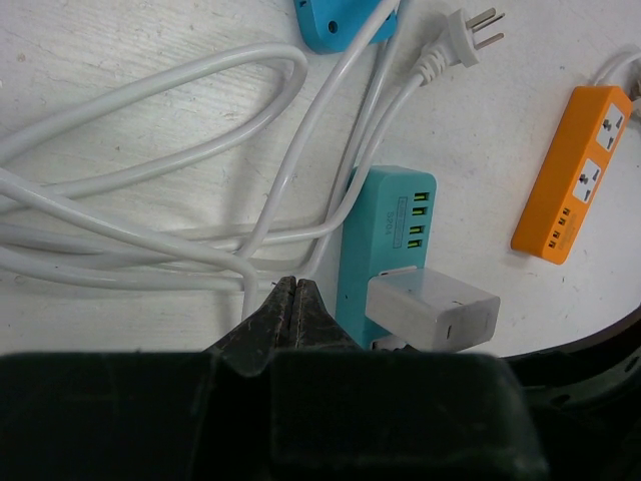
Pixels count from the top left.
Looking at this photo, what's the depth of the plug at (457, 45)?

0.23 m

Looking at this photo, what's the depth of the orange power strip at (593, 124)?

0.33 m

Looking at this photo, what's the depth of the blue adapter at (331, 24)?

0.20 m

Looking at this photo, what's the depth of the teal power strip at (386, 229)?

0.24 m

Not the length, the width: how wide is the orange power strip at (593, 124)?

0.06 m

